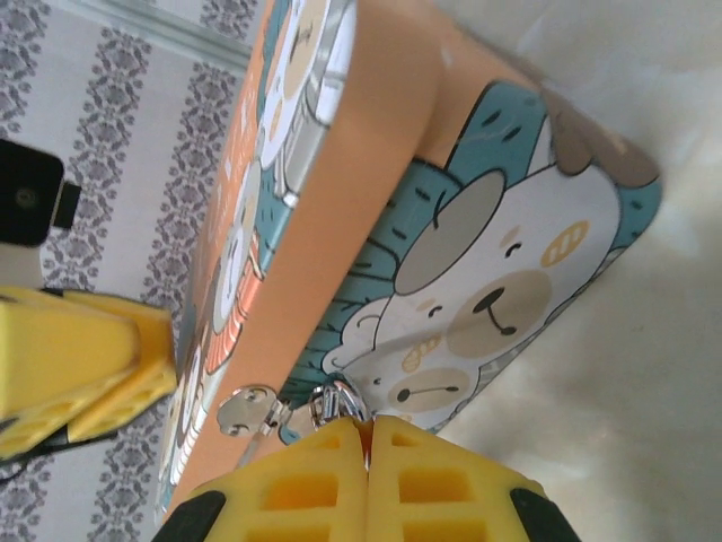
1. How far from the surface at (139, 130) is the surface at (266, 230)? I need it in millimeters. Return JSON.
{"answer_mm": 724}
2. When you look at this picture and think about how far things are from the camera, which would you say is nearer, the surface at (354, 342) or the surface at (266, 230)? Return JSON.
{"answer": "surface at (266, 230)"}
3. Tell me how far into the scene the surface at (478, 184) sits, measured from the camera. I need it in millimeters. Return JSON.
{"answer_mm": 76}
